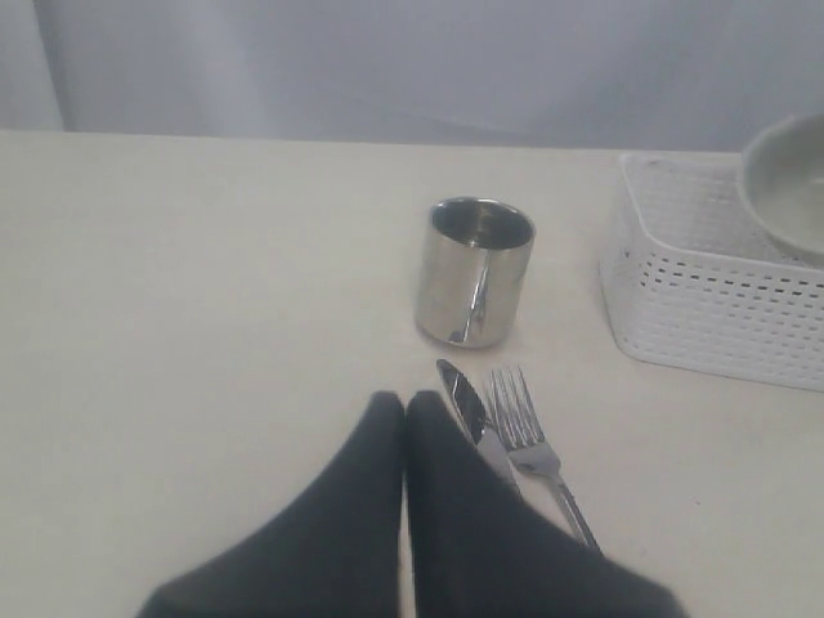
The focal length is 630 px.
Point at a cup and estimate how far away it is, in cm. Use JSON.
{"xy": [491, 286], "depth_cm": 38.5}
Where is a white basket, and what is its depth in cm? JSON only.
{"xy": [702, 295], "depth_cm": 37.8}
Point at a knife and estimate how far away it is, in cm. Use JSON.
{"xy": [470, 408], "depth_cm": 36.9}
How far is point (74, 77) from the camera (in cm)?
64.3
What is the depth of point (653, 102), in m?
0.73
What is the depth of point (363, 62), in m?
0.66
